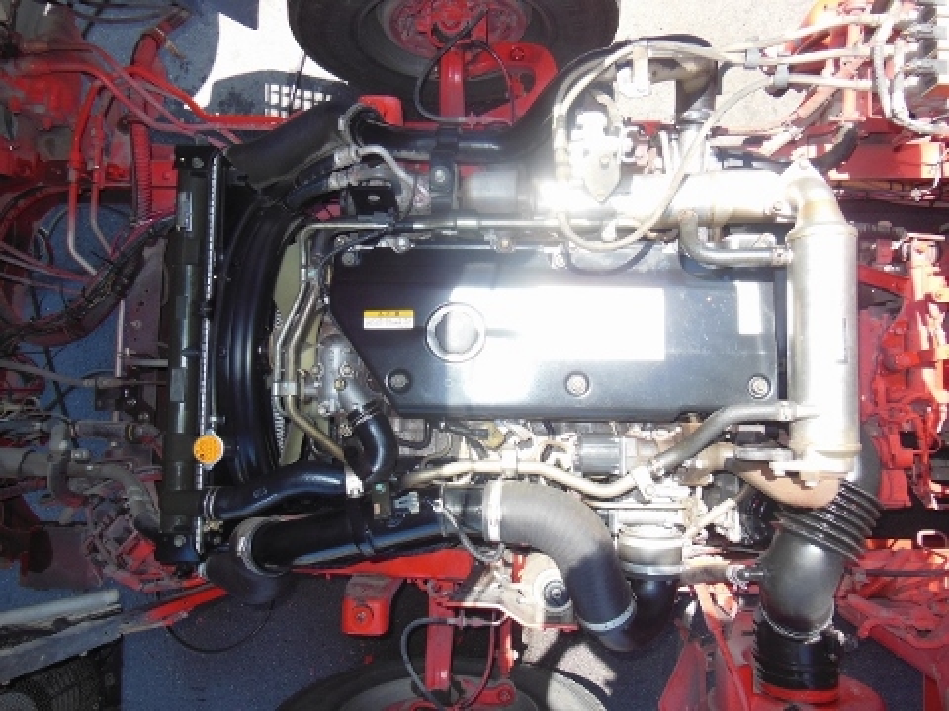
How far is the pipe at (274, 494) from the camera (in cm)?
111.0
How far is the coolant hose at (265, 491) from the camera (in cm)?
111.0
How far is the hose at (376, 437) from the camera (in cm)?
110.0
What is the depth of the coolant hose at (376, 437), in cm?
110.0
